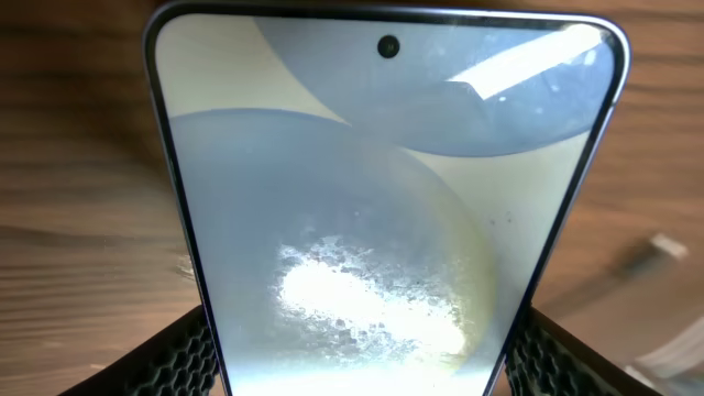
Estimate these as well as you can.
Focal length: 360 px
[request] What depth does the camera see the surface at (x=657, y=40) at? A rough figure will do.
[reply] 0.09 metres.
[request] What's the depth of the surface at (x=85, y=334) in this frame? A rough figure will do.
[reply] 0.12 metres.
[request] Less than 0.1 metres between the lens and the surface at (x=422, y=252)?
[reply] Yes.
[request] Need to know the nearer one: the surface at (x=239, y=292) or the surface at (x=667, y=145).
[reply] The surface at (x=239, y=292).
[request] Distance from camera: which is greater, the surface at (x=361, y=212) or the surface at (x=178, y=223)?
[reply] The surface at (x=178, y=223).
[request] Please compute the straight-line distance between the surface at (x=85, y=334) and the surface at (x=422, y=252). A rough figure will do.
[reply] 0.12 metres.
